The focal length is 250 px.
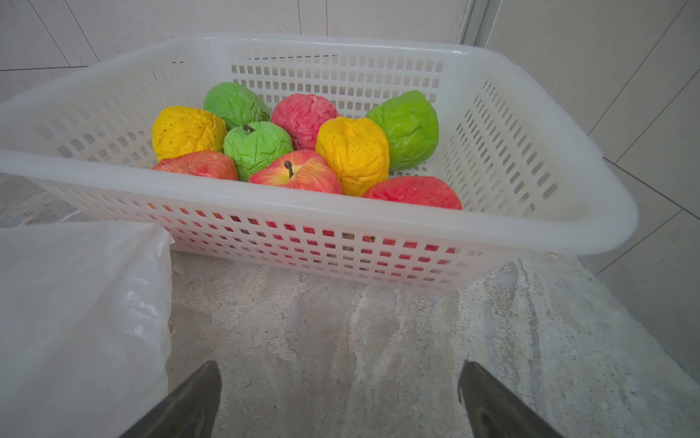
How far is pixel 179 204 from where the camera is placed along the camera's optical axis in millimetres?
125

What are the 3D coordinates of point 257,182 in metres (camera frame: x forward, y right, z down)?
(0.169, -0.058, -0.028)

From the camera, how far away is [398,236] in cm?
11.3

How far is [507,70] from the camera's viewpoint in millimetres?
219

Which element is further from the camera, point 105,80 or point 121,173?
point 105,80

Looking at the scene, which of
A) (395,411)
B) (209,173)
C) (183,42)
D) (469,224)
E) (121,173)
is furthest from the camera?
(183,42)

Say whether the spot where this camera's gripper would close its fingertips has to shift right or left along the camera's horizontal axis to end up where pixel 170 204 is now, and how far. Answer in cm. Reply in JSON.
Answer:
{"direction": "left", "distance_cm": 9.0}

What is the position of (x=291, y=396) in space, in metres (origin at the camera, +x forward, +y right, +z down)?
(0.148, -0.031, 0.096)

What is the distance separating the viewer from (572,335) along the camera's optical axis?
0.176 metres

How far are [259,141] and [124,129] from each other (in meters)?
0.126

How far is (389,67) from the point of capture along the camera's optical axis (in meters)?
0.279

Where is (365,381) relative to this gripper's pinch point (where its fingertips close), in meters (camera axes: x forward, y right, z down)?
(0.059, 0.014, 0.041)

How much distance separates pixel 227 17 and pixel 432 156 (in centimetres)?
32.1

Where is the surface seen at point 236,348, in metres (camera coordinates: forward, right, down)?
(0.166, -0.072, 0.077)

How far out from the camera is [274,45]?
0.285m

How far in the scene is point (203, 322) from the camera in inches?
7.01

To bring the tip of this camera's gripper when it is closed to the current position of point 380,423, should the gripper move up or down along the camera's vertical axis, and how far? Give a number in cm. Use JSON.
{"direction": "down", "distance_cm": 5.5}

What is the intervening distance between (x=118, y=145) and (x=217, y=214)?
162 millimetres

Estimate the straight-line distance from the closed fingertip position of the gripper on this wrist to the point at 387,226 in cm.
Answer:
5.4

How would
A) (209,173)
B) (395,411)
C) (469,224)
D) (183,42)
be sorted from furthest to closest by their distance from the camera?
1. (183,42)
2. (209,173)
3. (395,411)
4. (469,224)

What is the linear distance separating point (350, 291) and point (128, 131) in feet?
0.794

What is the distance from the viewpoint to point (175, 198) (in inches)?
4.58

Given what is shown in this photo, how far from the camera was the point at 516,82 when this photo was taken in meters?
0.203

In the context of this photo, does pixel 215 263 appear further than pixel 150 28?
No

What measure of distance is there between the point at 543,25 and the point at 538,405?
302 millimetres

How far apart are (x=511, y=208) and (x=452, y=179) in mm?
91

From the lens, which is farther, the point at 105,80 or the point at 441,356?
the point at 105,80
